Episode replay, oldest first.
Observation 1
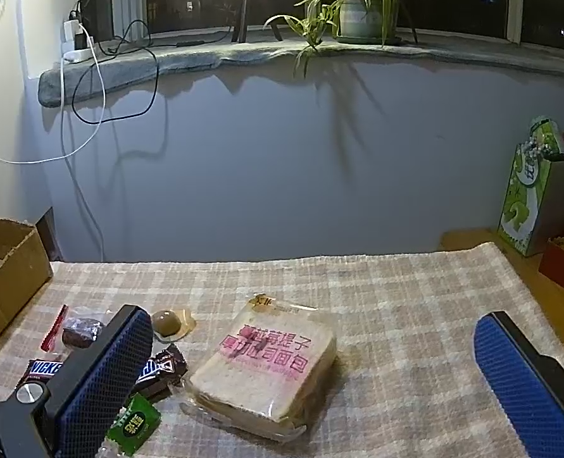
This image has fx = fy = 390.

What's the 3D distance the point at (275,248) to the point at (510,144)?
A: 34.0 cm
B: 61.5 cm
B
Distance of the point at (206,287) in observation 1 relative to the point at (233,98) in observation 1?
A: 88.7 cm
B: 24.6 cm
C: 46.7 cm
C
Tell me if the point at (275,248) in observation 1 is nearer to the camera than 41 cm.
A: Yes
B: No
B
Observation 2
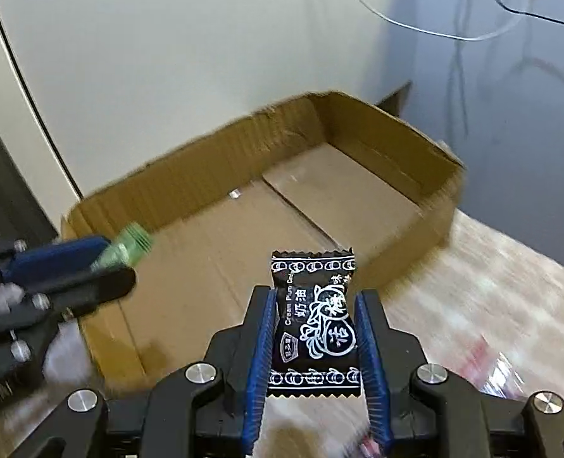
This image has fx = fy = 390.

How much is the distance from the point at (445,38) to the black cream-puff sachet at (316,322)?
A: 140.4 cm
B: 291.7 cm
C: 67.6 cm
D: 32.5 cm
C
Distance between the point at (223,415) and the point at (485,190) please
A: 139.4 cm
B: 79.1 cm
B
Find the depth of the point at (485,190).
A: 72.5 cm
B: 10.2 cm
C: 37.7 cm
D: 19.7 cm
A
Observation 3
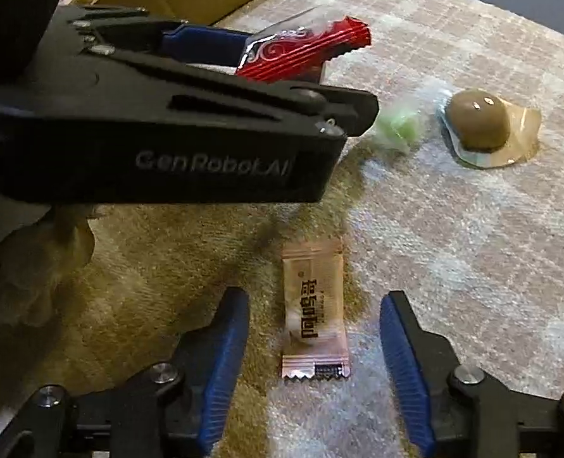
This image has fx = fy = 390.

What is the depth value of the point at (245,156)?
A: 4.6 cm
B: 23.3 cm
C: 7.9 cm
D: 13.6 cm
C
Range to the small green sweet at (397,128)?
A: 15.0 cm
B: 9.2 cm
A
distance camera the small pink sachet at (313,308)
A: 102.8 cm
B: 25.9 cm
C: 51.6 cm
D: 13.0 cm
D
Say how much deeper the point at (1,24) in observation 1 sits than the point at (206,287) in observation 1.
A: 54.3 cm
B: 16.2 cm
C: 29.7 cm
B
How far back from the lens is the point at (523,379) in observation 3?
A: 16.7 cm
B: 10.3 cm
B
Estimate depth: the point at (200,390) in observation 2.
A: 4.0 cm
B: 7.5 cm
B
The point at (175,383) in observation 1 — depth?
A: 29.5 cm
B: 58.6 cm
A
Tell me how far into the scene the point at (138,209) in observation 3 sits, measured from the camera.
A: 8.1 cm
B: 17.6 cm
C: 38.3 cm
B
